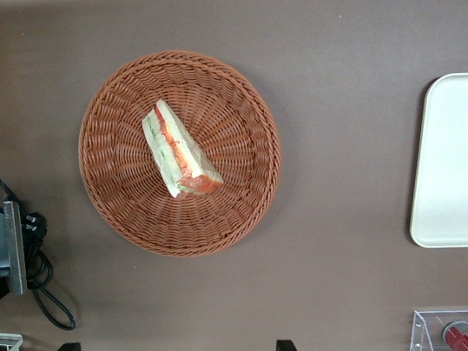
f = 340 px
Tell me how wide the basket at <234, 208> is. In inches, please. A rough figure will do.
About 12 in across.

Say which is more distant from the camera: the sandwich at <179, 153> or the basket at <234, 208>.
The basket.

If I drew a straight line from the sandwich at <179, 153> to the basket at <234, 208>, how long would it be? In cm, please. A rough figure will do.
Just about 14 cm.

